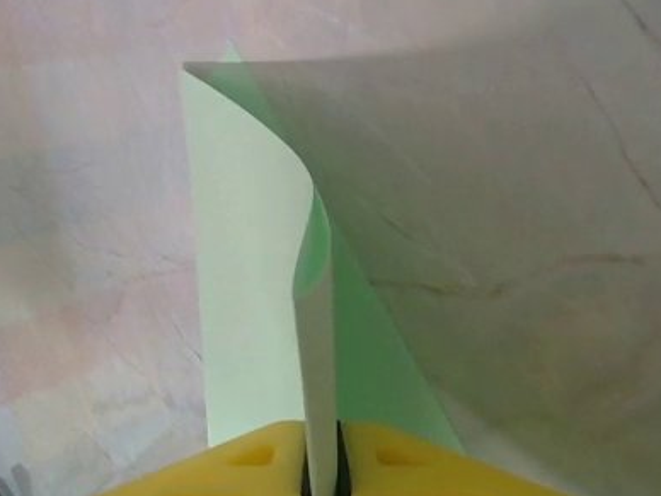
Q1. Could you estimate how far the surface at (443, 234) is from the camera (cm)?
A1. Approx. 9.6 cm

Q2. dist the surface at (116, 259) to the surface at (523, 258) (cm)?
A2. Approx. 13.4 cm

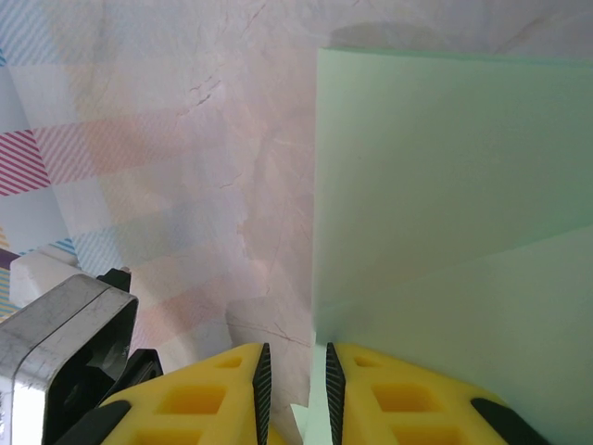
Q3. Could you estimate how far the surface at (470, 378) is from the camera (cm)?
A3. Approx. 6.8 cm

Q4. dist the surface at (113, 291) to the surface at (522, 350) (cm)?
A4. Approx. 11.7 cm

